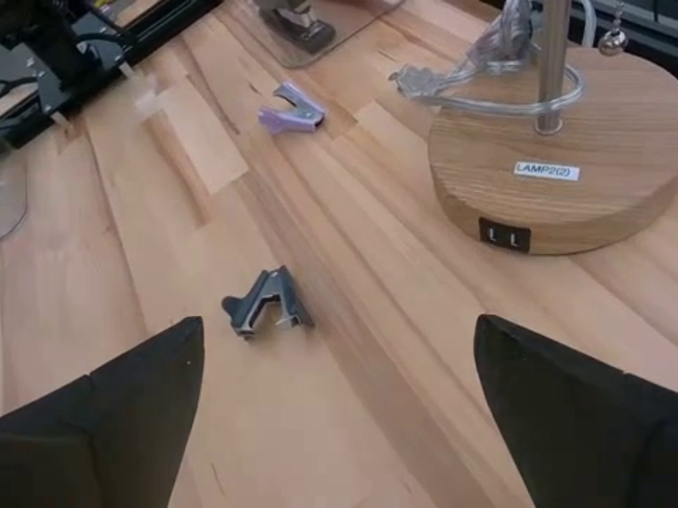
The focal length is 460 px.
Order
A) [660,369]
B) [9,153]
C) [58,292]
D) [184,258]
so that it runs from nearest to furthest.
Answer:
[660,369] → [184,258] → [58,292] → [9,153]

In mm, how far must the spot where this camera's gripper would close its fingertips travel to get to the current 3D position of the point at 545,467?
48

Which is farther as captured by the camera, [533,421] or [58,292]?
[58,292]

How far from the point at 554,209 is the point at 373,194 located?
4.95 inches

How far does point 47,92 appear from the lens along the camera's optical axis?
56.7 centimetres

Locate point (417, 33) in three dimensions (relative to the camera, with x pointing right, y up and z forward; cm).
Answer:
(7.0, 20.0, 42.1)

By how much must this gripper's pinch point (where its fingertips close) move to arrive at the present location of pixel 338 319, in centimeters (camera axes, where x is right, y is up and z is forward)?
(-0.2, -2.3, 18.7)

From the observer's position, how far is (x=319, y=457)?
0.26 meters

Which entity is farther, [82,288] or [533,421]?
[82,288]

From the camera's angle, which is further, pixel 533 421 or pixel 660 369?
pixel 660 369

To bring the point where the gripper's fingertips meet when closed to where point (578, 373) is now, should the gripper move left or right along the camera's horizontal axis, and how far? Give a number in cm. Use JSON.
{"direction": "right", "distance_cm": 3.8}

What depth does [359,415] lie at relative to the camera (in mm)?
261

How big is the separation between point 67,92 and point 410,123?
456 millimetres

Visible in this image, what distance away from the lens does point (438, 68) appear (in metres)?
0.39

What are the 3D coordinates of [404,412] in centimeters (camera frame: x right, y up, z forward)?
(3.5, -8.7, 25.4)

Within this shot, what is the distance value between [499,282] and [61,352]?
0.34 m

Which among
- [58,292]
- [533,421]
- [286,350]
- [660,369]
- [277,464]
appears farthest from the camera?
[58,292]

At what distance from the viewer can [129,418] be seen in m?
0.07

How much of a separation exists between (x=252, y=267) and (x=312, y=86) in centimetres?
19.5

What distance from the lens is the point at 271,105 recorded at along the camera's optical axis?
43.8 centimetres

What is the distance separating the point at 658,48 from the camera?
0.31 m

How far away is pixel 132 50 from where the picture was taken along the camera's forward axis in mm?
570

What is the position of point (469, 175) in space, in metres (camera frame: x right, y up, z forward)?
(0.078, 0.047, 0.283)

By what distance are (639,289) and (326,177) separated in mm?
216

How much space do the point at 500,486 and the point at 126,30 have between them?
2.177 ft

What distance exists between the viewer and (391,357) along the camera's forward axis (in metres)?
0.27

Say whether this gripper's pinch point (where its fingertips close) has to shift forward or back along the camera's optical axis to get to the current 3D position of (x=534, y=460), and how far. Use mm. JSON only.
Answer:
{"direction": "back", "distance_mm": 23}
